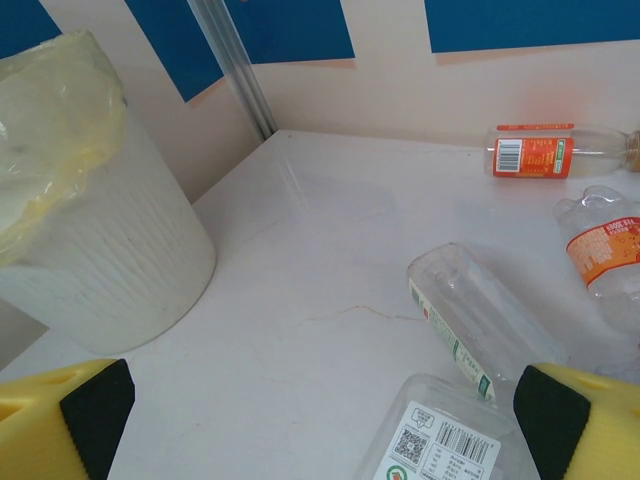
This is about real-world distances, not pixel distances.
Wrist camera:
(1) Length of the straight line joining pixel (x=558, y=390) and pixel (x=154, y=59)?
Solution: ~72.8 cm
(2) Say how far pixel (x=504, y=272) is from pixel (x=190, y=48).
Solution: Straight line: 62.5 cm.
(3) How do pixel (x=504, y=272) and pixel (x=190, y=48) compare, which is closer to the camera?
Solution: Pixel (x=504, y=272) is closest.
(4) Measure how far pixel (x=480, y=296) and pixel (x=72, y=69) are from each other.
Solution: approx 39.0 cm
(5) Estimate depth: pixel (x=480, y=296).
Solution: Estimated at 30.8 cm.
